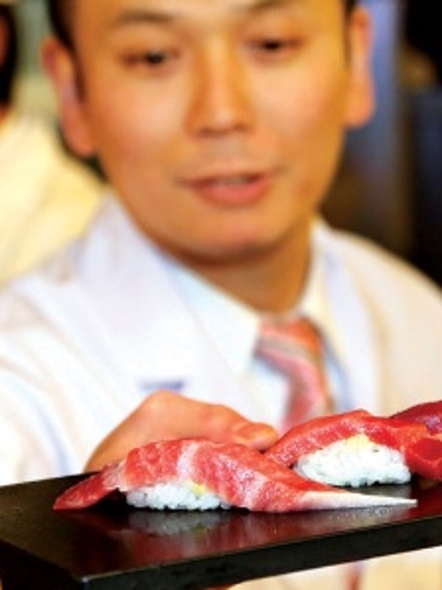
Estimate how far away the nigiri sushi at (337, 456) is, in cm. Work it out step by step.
Edges: (269, 448), (409, 481)
Physical size ≈ 5.5 cm
Size in the image = sqrt((409 - 269)^2 + (481 - 448)^2) = 144 px
Focal length ≈ 2410 px
Depth = focal length * physical size / size in the image = 2410 * 5.5 / 144 = 92.0 cm
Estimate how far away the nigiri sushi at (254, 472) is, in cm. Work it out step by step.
Edges: (57, 499), (416, 501)
Physical size ≈ 13.5 cm
Size in the image = sqrt((416 - 57)^2 + (501 - 499)^2) = 359 px
Depth = focal length * physical size / size in the image = 2410 * 13.5 / 359 = 90.6 cm
